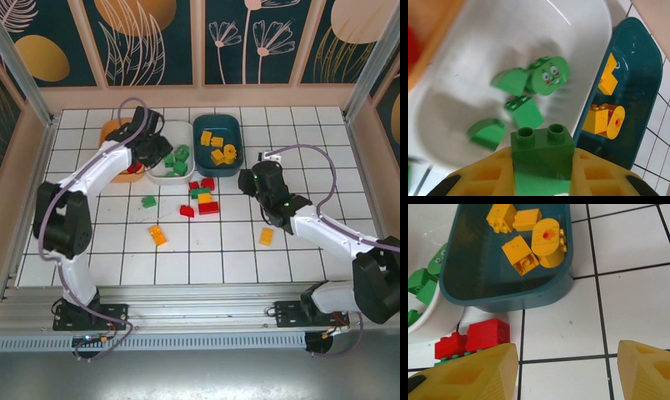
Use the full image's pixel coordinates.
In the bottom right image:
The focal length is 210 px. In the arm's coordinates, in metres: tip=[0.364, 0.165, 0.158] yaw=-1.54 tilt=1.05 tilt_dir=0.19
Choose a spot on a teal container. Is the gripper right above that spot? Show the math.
Teal container: at (472, 274)
Going straight down, the gripper lands at: (604, 383)
Error right in the image ≈ -0.165 m
Error up in the image ≈ 0.141 m
Image right, in the arm's axes = (cos(yaw), sin(yaw)) = (cos(-1.54), sin(-1.54)) = (0.031, -1.000)
Image up, in the arm's axes = (-sin(yaw), cos(yaw)) = (1.000, 0.031)
Move = error right × image right + error up × image up = -0.165 × (0.031, -1.000) + 0.141 × (1.000, 0.031) = (0.136, 0.169) m
Goal = tip + move = (0.364, 0.165) + (0.136, 0.169) = (0.500, 0.334) m
Distance to move = √(0.136² + 0.169²) = 0.217 m
Lined up (within 0.02 m)? 0.217 ≥ 0.02, so no
